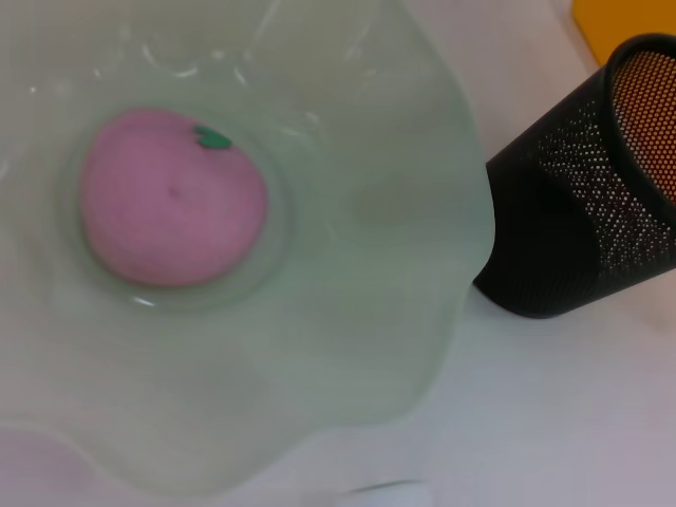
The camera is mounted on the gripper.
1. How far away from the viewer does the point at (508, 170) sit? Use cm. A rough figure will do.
Approx. 26 centimeters
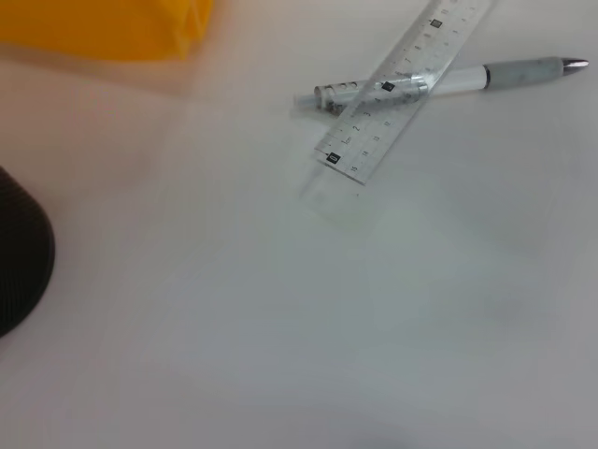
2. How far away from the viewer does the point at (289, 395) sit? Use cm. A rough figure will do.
Approx. 24 centimeters
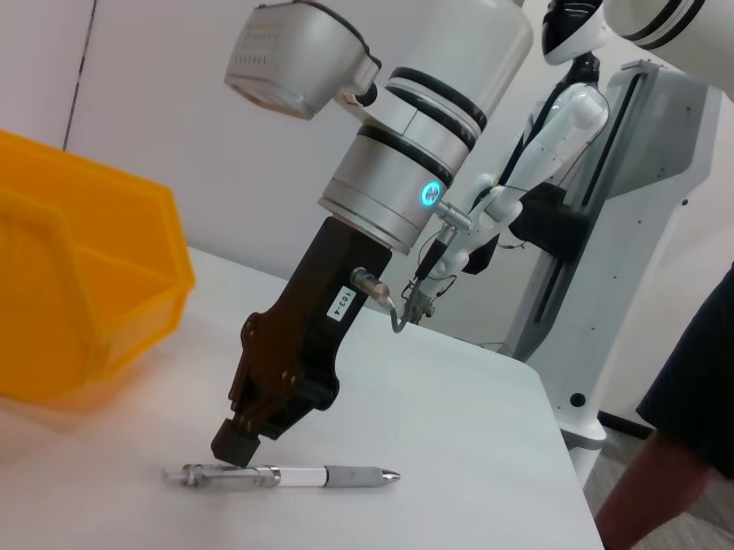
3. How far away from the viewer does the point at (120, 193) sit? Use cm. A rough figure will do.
Approx. 48 centimeters
